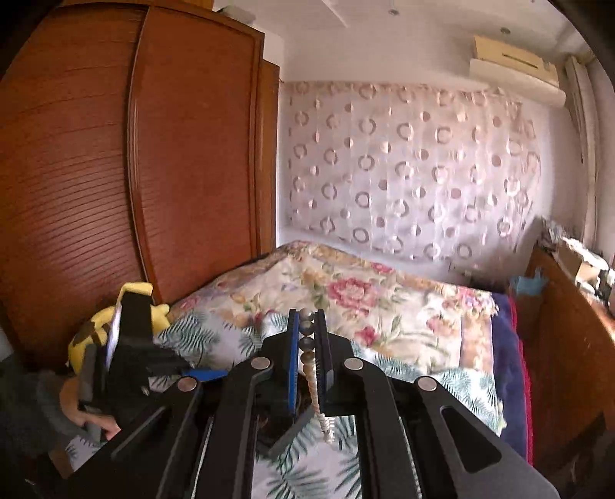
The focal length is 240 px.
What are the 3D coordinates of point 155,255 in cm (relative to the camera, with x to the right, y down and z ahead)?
(-64.0, -1.6, 85.7)

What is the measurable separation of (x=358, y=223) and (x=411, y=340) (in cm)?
140.0

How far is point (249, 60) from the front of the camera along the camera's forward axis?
93.7 centimetres

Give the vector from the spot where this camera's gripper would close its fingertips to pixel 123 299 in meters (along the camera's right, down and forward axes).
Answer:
(-0.157, -0.002, 0.026)

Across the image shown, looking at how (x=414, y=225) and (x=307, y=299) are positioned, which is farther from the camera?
(x=414, y=225)

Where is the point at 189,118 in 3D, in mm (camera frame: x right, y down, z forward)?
(-512, -616, 810)

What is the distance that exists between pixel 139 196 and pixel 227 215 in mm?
526

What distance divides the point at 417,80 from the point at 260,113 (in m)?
1.312

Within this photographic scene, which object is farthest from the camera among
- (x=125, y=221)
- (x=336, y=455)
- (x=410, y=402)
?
(x=125, y=221)

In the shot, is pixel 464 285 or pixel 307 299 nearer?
pixel 307 299

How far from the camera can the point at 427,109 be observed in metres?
1.402

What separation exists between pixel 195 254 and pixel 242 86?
920 millimetres

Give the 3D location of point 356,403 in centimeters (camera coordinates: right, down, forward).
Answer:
(1.7, 4.8, 6.7)

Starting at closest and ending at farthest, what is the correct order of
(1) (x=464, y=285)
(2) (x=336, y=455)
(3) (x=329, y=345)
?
(3) (x=329, y=345) < (2) (x=336, y=455) < (1) (x=464, y=285)

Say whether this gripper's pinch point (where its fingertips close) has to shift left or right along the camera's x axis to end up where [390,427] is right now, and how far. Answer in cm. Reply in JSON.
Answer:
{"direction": "right", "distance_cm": 2.2}

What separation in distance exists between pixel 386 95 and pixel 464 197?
1036mm

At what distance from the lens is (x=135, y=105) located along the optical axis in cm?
56.8

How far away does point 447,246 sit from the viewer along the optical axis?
5.644 feet

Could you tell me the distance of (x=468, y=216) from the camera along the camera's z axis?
1.544m

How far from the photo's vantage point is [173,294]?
0.980 meters

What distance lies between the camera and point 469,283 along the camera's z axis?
1684 mm

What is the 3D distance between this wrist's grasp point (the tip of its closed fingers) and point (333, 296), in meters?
0.969

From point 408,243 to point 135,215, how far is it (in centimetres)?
192.6

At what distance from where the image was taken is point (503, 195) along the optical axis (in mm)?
1317

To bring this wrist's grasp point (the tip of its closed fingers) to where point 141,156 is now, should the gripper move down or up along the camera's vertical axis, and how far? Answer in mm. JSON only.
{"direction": "up", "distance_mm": 431}

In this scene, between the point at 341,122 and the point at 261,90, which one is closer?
the point at 261,90

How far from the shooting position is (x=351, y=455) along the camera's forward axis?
0.235 metres
